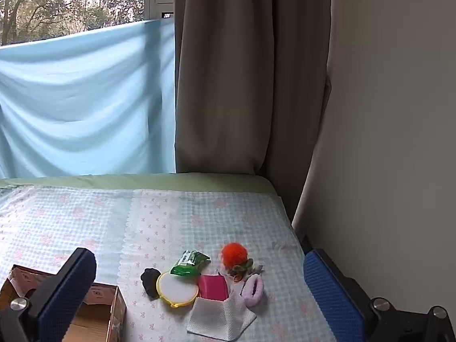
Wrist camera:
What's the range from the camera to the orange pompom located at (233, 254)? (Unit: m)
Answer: Approximately 0.634 m.
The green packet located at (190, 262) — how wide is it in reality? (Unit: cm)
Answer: Approximately 6.6 cm.
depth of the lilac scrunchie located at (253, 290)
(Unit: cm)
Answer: Approximately 55.4 cm.
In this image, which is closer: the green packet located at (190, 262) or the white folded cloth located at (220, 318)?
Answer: The white folded cloth.
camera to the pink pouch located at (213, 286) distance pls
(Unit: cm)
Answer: Approximately 56.8 cm.
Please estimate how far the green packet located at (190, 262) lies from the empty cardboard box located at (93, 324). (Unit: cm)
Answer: Approximately 30.2 cm.
